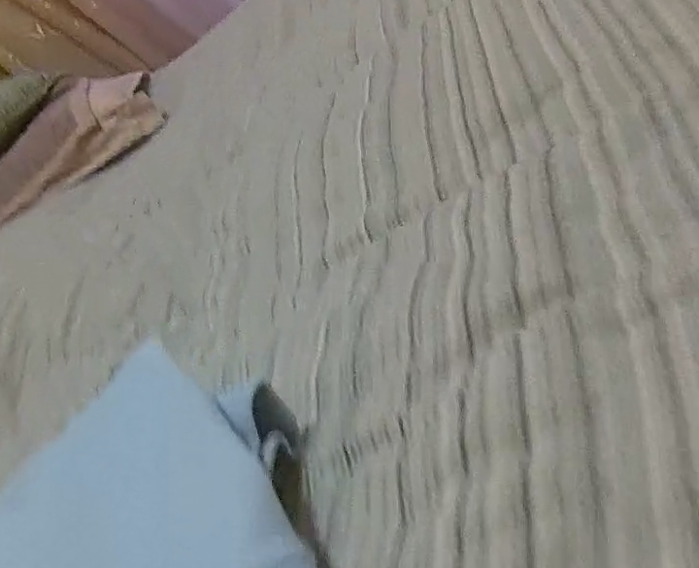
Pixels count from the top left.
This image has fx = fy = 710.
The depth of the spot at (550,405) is 0.20 m.
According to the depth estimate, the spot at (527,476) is 0.18 m from the camera.
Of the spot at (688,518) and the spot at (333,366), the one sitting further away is the spot at (333,366).
